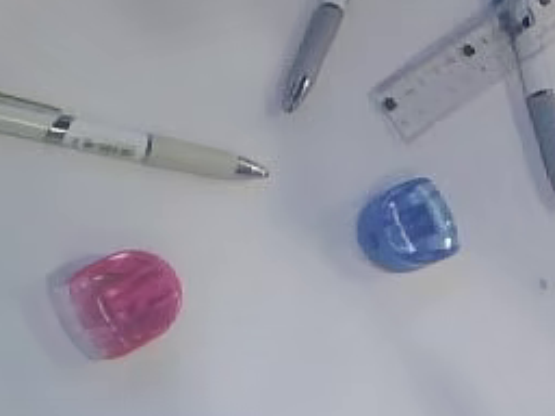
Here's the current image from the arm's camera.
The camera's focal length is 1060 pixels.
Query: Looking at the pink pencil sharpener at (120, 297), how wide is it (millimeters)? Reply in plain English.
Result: Approximately 47 mm.
